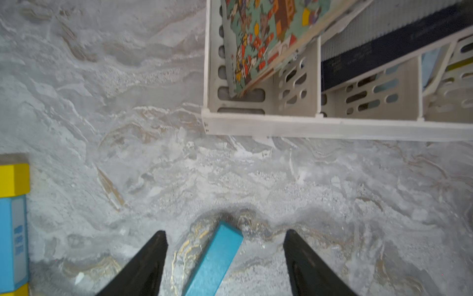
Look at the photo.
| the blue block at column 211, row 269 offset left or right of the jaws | Left by 18mm |
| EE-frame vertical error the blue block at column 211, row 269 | Down by 106mm |
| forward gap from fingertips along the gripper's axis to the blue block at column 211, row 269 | 43mm |
